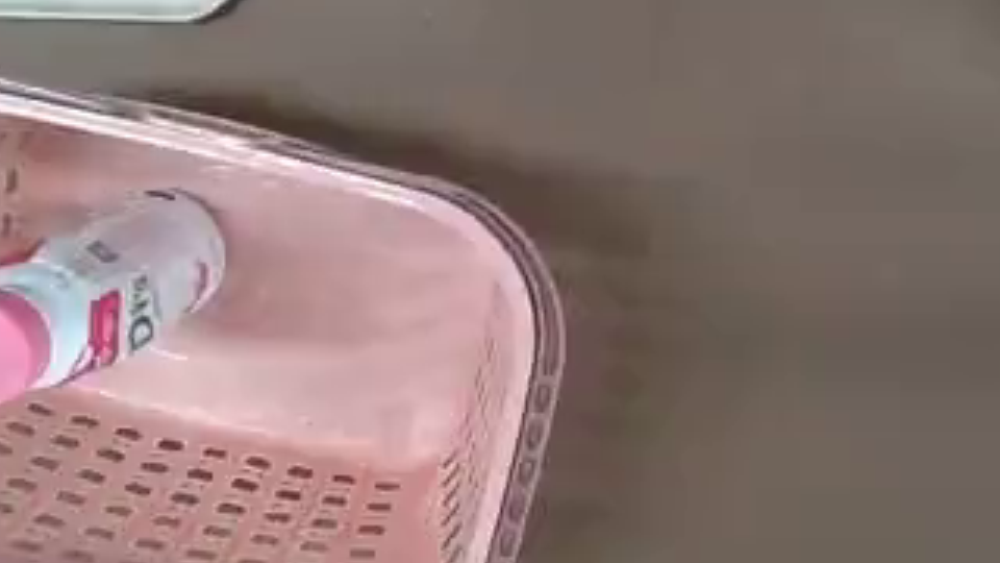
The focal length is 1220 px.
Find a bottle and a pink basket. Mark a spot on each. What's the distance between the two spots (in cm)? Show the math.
Bottle: pixel (104, 286), depth ≈ 46.4 cm
Pink basket: pixel (304, 480), depth ≈ 60.2 cm
Gap across the image ≈ 10.9 cm
Depth gap = 60.2 - 46.4 = 13.8 cm
Straight-line distance = √(gap across the image² + depth gap²) = √(10.9² + 13.8²) = 17.6 cm
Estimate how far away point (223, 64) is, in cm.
60.0
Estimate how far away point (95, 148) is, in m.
0.593
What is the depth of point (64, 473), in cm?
55.4
